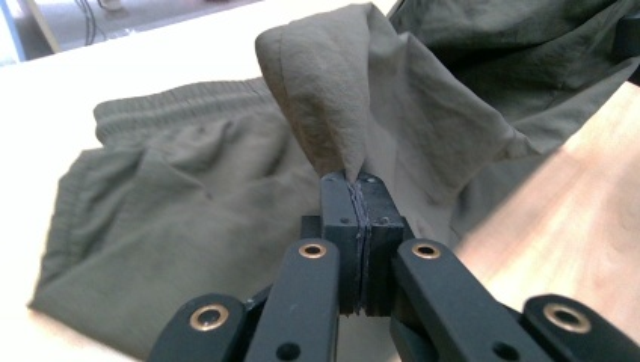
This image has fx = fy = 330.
The distance from the camera to the spot at pixel (227,119) is 29.4 cm.
Measured from the camera, the spot at pixel (3,107) is 27.2 cm away.
Between the spot at pixel (284,119) and the spot at pixel (29,290), the one lying at greater depth is the spot at pixel (284,119).
The direct distance between the spot at pixel (218,192) and the spot at pixel (227,119) works out to 7.9 cm.
The camera is separated from the spot at pixel (157,284) by 20.1 cm.
